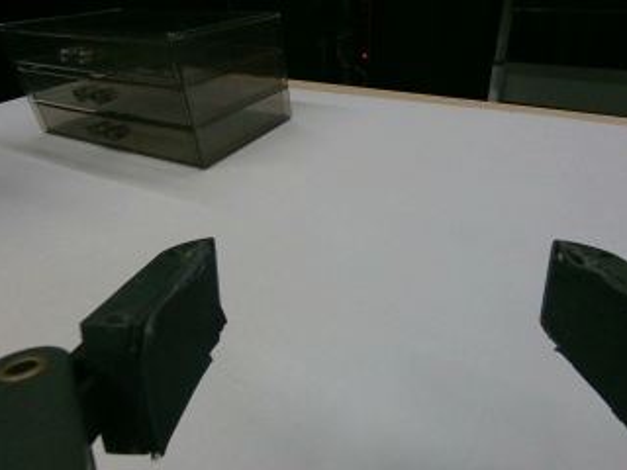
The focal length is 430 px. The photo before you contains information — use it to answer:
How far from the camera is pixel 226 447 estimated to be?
0.158 metres

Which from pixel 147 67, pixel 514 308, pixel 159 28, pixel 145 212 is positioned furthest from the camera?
pixel 159 28

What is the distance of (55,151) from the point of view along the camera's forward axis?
420 millimetres

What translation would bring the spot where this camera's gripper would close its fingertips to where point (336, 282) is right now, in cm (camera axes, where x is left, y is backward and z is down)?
(0.5, -11.6, 1.7)

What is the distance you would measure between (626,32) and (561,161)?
122.3 centimetres

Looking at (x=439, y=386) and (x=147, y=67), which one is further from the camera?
(x=147, y=67)

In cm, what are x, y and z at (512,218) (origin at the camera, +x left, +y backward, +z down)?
(-12.7, -26.2, -1.1)

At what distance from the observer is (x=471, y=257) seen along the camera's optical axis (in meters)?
0.234

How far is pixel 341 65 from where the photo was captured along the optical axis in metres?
1.618

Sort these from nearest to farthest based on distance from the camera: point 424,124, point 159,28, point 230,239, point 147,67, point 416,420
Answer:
point 416,420, point 230,239, point 147,67, point 424,124, point 159,28

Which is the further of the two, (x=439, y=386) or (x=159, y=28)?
(x=159, y=28)

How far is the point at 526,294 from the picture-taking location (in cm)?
20.6

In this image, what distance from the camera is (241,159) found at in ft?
1.220

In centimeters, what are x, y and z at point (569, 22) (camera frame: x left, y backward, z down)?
(-76.8, -121.7, -63.9)

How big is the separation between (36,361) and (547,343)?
18.7 cm

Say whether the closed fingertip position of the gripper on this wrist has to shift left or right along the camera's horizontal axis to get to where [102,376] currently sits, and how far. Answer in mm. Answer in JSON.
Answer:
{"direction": "left", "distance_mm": 49}

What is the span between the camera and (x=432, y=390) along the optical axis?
0.168 metres

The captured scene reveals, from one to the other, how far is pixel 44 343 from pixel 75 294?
0.035 m

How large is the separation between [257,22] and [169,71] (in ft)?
0.311

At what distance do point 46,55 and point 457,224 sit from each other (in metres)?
0.384

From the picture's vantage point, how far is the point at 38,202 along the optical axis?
0.335 m

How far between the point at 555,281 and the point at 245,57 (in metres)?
0.340

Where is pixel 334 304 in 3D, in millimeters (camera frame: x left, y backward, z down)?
(-11, -214, 35)

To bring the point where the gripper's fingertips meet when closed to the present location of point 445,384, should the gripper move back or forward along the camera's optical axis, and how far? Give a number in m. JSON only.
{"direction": "forward", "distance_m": 0.058}

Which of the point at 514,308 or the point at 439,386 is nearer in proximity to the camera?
the point at 439,386

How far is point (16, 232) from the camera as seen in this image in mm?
301

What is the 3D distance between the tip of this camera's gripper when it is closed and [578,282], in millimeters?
47
